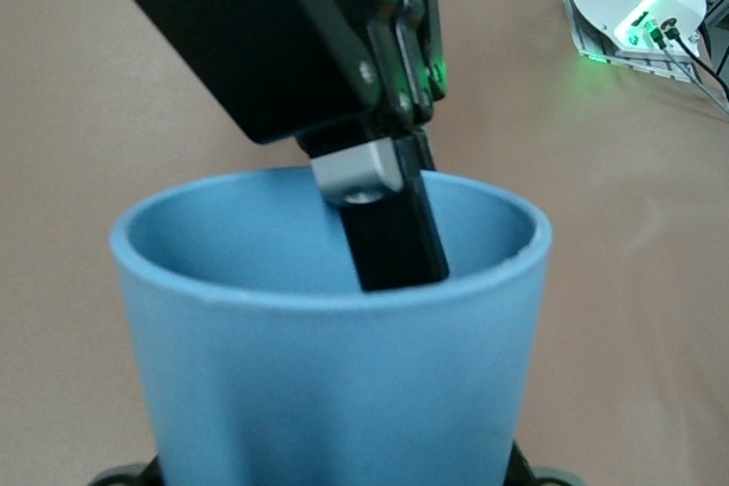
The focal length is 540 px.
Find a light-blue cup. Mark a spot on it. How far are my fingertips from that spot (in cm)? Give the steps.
Where the fingertips would meet: pixel (349, 424), depth ≈ 16.4 cm
Light-blue cup: pixel (328, 415), depth ≈ 8.8 cm
Forward = object depth - fingertip depth = 8.8 - 16.4 = -7.6 cm
Right of the fingertips ≈ 0.1 cm
Down from the fingertips ≈ -3.0 cm
Straight-line distance = sqrt(forward^2 + right^2 + down^2) = sqrt((-7.6)^2 + 0.1^2 + (-3.0)^2) = 8.2 cm
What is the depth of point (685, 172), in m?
0.712
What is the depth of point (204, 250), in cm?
12.9
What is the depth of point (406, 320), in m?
0.084
